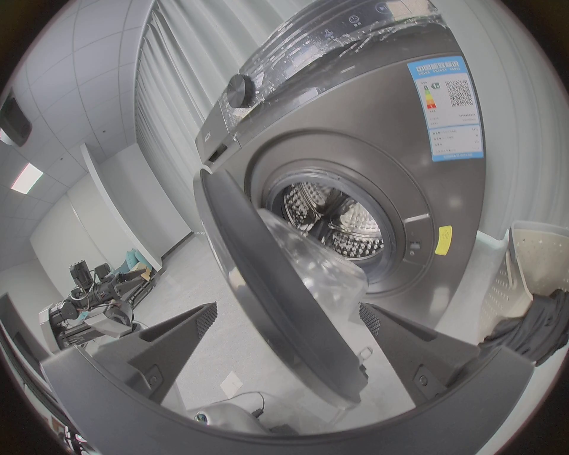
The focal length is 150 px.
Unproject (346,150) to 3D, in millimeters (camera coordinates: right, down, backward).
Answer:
(84, -105, -189)

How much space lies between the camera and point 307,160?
24.0cm

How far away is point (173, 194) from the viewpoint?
2623mm

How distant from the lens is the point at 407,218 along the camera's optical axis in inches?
7.55

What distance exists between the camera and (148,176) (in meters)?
2.529

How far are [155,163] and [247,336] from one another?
325.1 centimetres

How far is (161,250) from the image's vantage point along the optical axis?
2738mm

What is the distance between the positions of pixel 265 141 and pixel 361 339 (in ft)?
2.306

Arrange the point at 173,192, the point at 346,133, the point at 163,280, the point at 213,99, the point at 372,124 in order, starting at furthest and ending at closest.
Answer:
the point at 173,192
the point at 163,280
the point at 213,99
the point at 346,133
the point at 372,124

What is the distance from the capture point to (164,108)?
1.145 metres

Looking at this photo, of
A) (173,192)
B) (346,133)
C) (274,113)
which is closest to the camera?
(346,133)

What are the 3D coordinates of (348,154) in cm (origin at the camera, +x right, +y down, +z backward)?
(8.7, -10.1, -19.1)

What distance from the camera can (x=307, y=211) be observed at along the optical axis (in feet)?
2.239

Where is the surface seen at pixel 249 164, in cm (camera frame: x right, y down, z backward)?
(-7.8, -13.9, -31.9)

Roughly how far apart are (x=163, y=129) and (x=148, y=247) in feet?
7.075

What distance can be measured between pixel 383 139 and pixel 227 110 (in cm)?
27.8

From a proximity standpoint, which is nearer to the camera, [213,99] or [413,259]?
[413,259]

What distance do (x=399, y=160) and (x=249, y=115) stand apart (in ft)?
0.795

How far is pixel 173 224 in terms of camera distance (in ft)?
9.629

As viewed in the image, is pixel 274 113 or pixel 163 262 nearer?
pixel 274 113

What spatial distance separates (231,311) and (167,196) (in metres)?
3.211

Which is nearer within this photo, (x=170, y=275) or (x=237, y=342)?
(x=237, y=342)

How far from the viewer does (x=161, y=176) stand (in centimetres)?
245.8
